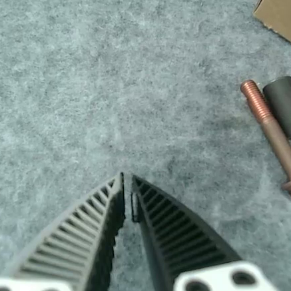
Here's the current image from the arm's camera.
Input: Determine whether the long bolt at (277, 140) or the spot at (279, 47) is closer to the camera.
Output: Should be the long bolt at (277, 140).
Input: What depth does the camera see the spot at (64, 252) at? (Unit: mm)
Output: Estimated at 88 millimetres.
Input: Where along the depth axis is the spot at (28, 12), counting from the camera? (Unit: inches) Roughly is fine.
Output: That's 8 inches.
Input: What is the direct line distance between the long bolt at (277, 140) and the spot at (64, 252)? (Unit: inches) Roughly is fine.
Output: Around 5 inches.
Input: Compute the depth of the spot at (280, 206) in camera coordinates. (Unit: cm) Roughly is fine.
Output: The depth is 16 centimetres.
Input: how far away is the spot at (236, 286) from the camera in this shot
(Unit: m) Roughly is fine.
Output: The camera is 0.07 metres from the spot at (236, 286).
